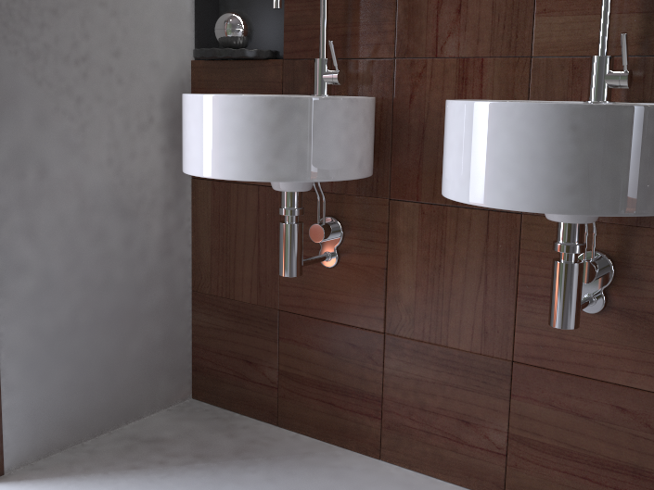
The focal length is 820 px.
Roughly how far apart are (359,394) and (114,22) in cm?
108

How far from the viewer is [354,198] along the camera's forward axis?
1.94 m

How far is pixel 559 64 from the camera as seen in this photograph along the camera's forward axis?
1618 mm

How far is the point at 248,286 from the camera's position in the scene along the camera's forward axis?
2.17 meters

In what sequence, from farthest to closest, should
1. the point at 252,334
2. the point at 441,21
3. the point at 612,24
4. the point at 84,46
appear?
the point at 252,334
the point at 84,46
the point at 441,21
the point at 612,24

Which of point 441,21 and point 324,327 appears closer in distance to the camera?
point 441,21

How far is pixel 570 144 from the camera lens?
1225 mm

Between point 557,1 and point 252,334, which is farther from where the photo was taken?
point 252,334

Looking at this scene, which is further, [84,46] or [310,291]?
[310,291]

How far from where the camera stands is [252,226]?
2136 mm

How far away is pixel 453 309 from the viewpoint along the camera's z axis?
183cm

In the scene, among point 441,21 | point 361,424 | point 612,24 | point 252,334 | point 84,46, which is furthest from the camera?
point 252,334

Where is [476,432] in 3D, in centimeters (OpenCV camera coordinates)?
(33, 41, 184)

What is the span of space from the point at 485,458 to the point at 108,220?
1.05 metres

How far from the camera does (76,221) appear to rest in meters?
1.94

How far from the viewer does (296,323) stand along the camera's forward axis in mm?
2094

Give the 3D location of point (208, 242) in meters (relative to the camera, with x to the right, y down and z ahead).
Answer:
(-0.32, -0.01, 2.23)

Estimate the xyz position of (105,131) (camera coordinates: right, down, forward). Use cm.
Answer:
(-54, -28, 198)

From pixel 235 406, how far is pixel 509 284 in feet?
2.93

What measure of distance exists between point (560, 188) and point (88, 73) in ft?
3.86

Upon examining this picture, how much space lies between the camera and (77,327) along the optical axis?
1.99m

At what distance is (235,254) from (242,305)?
138 millimetres

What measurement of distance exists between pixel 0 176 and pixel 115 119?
1.13ft
